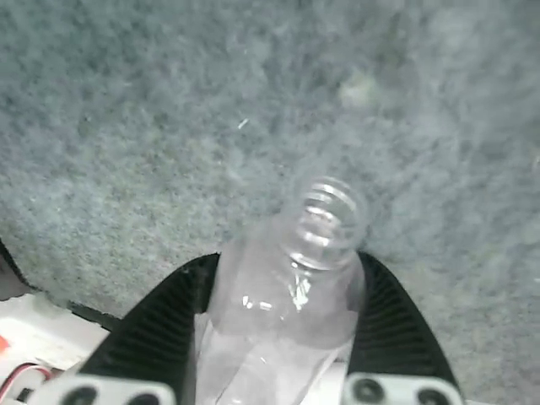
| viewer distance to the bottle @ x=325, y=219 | 4.4 inches |
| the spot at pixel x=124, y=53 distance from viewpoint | 3.9 inches |
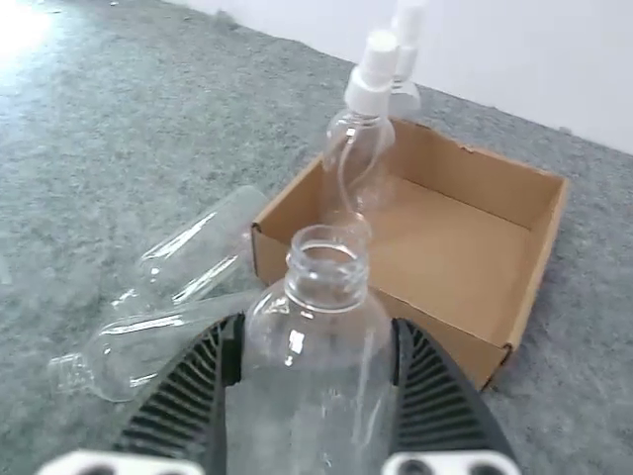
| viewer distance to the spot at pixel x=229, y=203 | 13.5 inches |
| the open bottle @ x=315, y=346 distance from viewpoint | 4.2 inches |
